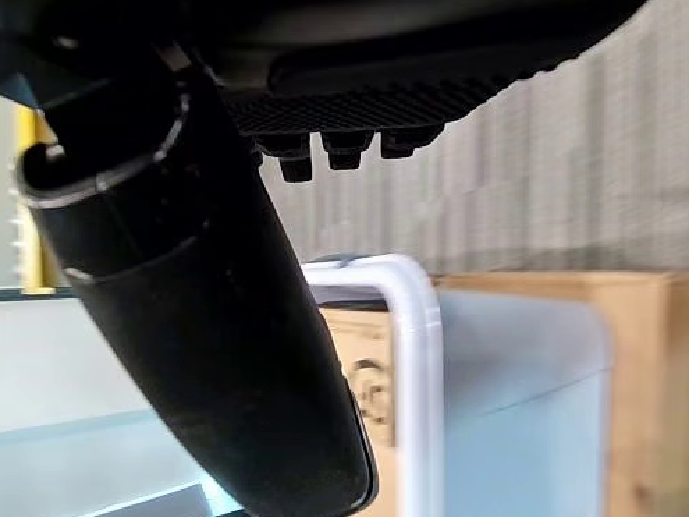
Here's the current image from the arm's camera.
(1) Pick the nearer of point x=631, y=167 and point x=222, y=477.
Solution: point x=222, y=477
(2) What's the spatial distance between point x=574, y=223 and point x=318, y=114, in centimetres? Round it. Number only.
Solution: 72
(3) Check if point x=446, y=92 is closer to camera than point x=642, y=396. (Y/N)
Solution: Y
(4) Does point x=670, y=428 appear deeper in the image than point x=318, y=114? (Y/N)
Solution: Y
